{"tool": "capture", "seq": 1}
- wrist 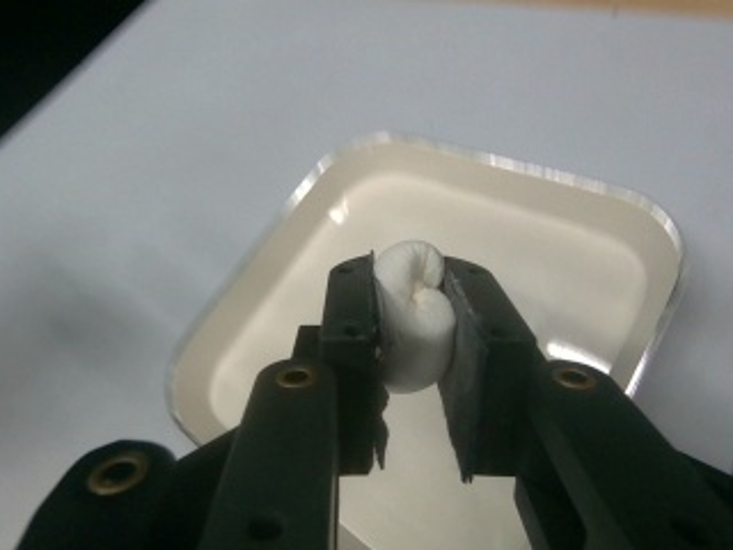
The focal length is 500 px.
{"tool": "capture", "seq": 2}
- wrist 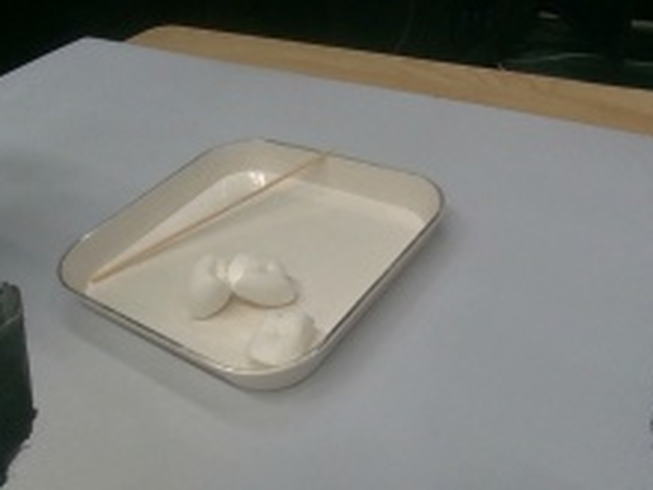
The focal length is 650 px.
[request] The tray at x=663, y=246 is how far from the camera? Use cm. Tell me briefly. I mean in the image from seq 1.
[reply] Approximately 16.3cm.
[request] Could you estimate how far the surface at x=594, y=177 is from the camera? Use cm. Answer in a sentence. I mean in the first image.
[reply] Its depth is about 20.1cm.
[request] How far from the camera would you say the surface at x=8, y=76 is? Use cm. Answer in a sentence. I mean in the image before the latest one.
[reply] It's about 52.4cm away.
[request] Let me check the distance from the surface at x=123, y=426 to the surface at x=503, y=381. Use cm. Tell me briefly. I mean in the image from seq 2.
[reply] roughly 14.7cm
